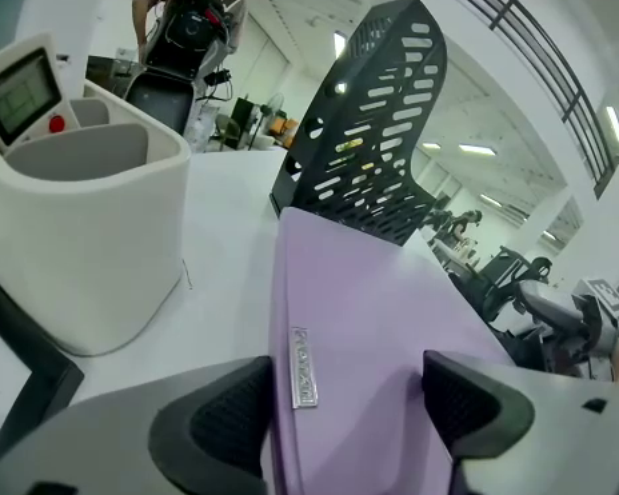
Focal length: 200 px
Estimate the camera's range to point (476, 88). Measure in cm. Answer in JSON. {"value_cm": 170.4}
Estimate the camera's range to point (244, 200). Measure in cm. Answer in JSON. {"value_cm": 25.6}
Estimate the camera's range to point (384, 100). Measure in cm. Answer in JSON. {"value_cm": 18.5}
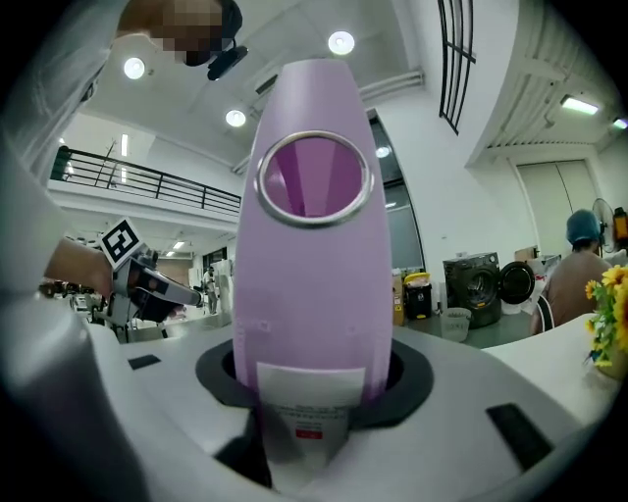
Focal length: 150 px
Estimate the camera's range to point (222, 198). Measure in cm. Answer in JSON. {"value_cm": 416.9}
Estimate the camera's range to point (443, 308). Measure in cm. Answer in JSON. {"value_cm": 182.0}
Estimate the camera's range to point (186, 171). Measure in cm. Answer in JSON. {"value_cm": 328.4}
